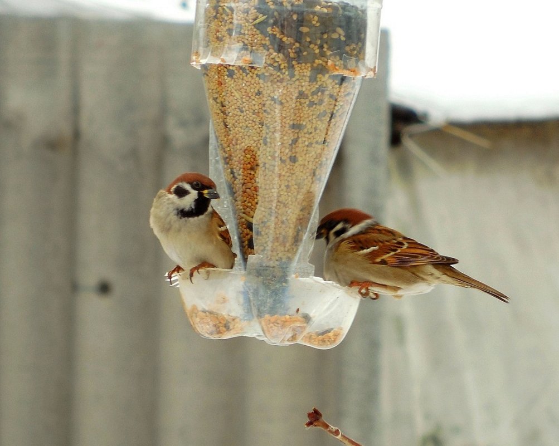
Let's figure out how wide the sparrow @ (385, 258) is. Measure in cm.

4.5

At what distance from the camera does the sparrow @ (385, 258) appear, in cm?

78.4

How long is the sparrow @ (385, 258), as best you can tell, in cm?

12.8

